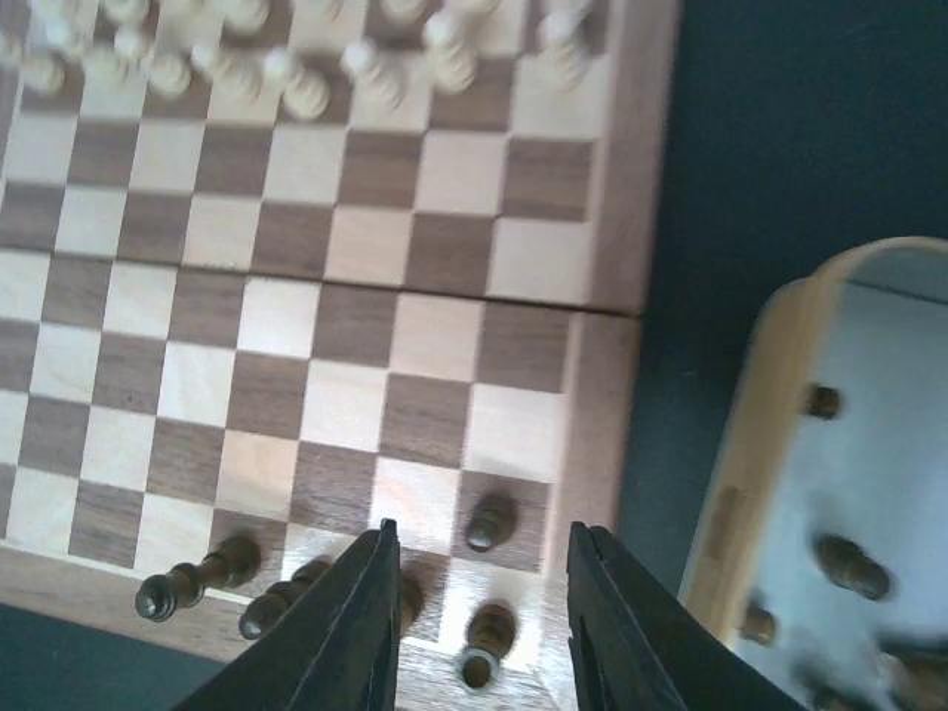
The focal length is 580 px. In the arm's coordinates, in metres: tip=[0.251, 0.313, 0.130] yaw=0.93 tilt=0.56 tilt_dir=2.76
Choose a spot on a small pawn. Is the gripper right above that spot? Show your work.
Small pawn: pixel (363, 65)
Spot straight below the gripper: (532, 483)
Error right in the picture ~ -0.051 m
Error up in the picture ~ 0.138 m
Picture right, in the arm's axes = (cos(yaw), sin(yaw)) = (cos(0.93), sin(0.93)) = (0.598, 0.802)
Picture up, in the arm's axes = (-sin(yaw), cos(yaw)) = (-0.802, 0.598)
Move = error right * picture right + error up * picture up = -0.051 * (0.598, 0.802) + 0.138 * (-0.802, 0.598) = (-0.141, 0.042) m
New position = tip + move = (0.251, 0.313) + (-0.141, 0.042) = (0.110, 0.355) m
Length of the move = sqrt((-0.141)**2 + 0.042**2) = 0.147 m
Lined up (within 0.02 m)? 0.147 >= 0.02, so no
